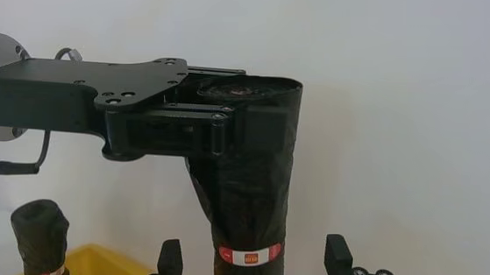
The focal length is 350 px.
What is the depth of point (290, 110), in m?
0.15
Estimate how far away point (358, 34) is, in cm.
22.0
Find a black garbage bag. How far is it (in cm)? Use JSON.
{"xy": [241, 186], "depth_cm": 16.6}
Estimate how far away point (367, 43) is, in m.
0.22
